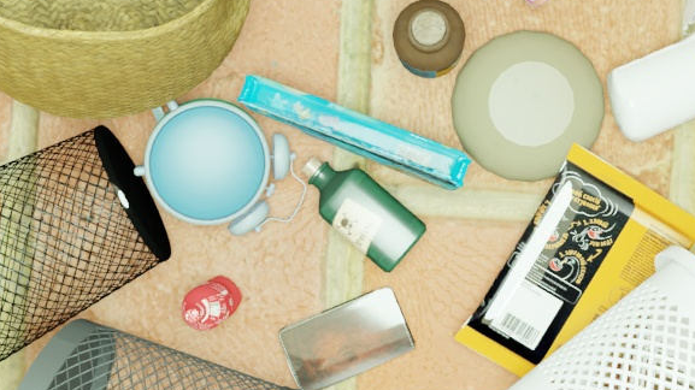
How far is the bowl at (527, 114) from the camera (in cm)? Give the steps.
Endpoints: (451, 106), (605, 106)
Physical size: about 15.0 cm
Size in pixels = 605 - 451 = 154 px
Focal length: about 1110 px
Depth = focal length * physical size / size in pixels = 1110 * 15.0 / 154 = 108.1 cm
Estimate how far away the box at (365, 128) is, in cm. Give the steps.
Endpoints: (241, 89), (466, 175)
Physical size: about 23.2 cm
Size in pixels = sqrt((466 - 241)^2 + (175 - 89)^2) = 241 px
Depth = focal length * physical size / size in pixels = 1110 * 23.2 / 241 = 106.9 cm
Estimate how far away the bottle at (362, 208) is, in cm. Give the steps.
Endpoints: (305, 163), (408, 252)
Physical size: about 13.3 cm
Size in pixels = sqrt((408 - 305)^2 + (252 - 163)^2) = 136 px
Depth = focal length * physical size / size in pixels = 1110 * 13.3 / 136 = 108.6 cm
